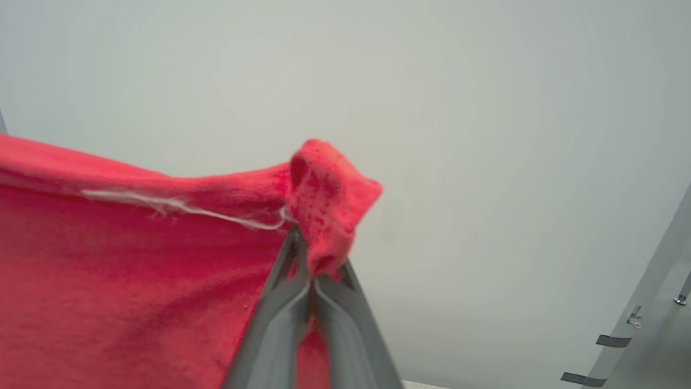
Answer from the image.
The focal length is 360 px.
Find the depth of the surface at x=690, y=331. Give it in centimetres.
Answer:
Approximately 130 cm.
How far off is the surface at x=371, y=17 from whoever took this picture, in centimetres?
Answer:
Approximately 47 cm.
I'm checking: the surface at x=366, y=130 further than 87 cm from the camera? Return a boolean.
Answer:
False
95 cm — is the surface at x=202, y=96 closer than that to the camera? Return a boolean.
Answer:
True
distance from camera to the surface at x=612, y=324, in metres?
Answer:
Approximately 0.59 m.
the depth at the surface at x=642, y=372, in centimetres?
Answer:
Approximately 111 cm.
